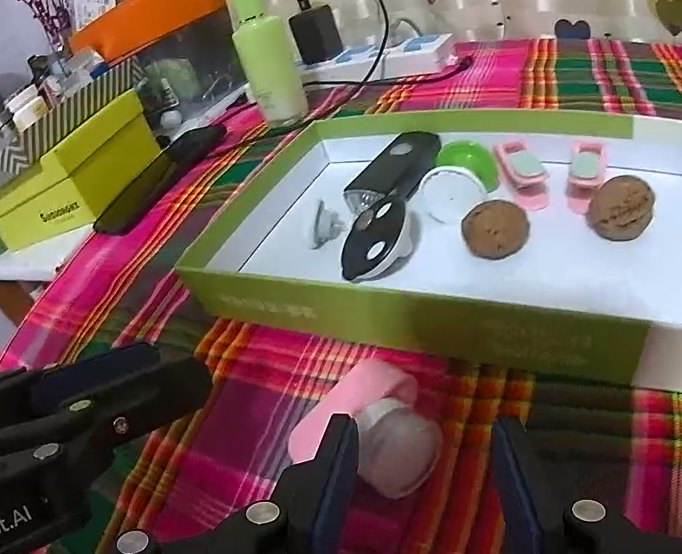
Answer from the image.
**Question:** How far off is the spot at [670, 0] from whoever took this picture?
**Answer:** The depth of the spot at [670, 0] is 34.5 cm.

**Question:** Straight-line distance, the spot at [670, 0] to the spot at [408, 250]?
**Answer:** The spot at [670, 0] and the spot at [408, 250] sit about 49.6 cm from each other.

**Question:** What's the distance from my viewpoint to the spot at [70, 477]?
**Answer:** The spot at [70, 477] has a depth from the camera of 7.8 cm.

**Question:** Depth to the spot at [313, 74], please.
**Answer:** The distance between the lens and the spot at [313, 74] is 46.7 cm.

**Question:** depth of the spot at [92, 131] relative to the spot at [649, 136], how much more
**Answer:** Along the optical axis, the spot at [92, 131] is offset behind the spot at [649, 136] by 23.5 cm.

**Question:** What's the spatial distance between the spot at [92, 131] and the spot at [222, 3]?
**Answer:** Going straight from the spot at [92, 131] to the spot at [222, 3] covers 27.4 cm.

